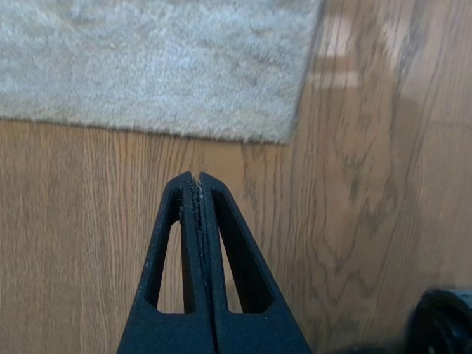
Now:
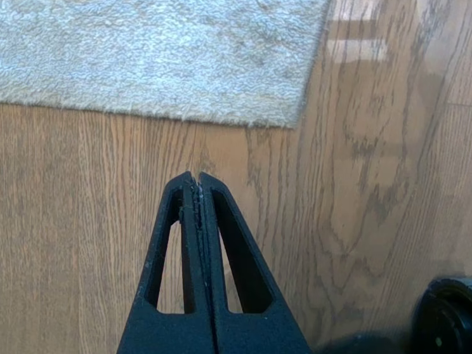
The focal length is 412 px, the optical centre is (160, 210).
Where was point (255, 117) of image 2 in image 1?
[250, 133]
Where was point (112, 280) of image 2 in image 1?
[113, 292]
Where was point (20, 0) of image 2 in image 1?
[32, 26]
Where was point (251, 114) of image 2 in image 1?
[246, 130]
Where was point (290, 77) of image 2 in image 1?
[282, 95]
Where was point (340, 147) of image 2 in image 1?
[331, 162]
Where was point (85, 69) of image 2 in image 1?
[90, 88]
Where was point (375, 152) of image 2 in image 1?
[364, 167]
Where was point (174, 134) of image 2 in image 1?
[173, 149]
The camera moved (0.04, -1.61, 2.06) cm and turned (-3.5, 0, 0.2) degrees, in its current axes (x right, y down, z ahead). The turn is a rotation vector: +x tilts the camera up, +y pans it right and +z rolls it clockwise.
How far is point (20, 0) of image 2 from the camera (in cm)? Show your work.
In image 1: (32, 26)
Lens distortion: small
Without the rotation = (32, 26) rotated by (3.5, 0, -0.2) degrees = (27, -5)
Shift in x = 27 - 20 = 7 px, too small to triangulate
Depth ≈ 39.3 cm
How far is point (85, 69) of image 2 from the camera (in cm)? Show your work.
In image 1: (90, 88)
Lens distortion: small
Without the rotation = (90, 88) rotated by (3.5, 0, -0.2) degrees = (88, 60)
Shift in y = 60 - 69 = -9 px, too small to triangulate
Depth ≈ 41.5 cm
